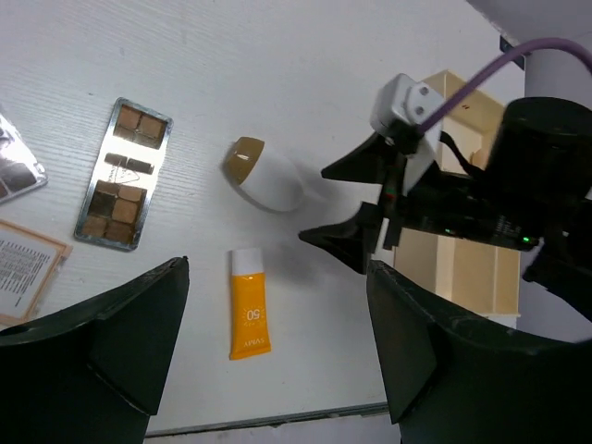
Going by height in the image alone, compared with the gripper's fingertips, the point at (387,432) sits lower.
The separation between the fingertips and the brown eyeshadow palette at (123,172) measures 9.3 inches.
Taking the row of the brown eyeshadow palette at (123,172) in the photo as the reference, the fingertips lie below it.
